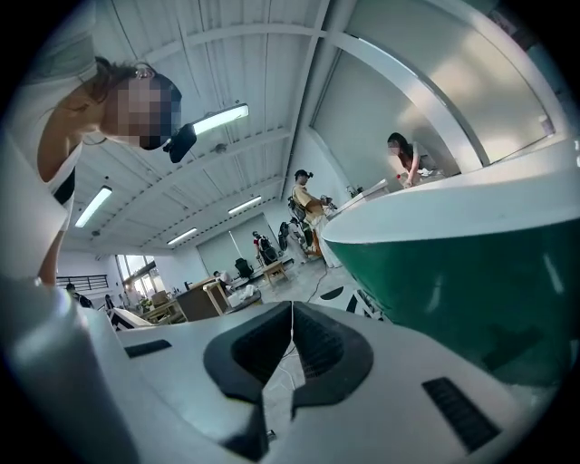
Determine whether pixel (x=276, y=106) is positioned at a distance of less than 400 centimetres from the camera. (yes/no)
Yes.
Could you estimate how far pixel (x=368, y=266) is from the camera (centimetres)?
34.5 centimetres.
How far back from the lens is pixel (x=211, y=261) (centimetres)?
419.3 centimetres.
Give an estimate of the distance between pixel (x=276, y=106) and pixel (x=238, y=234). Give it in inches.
147.9 inches.
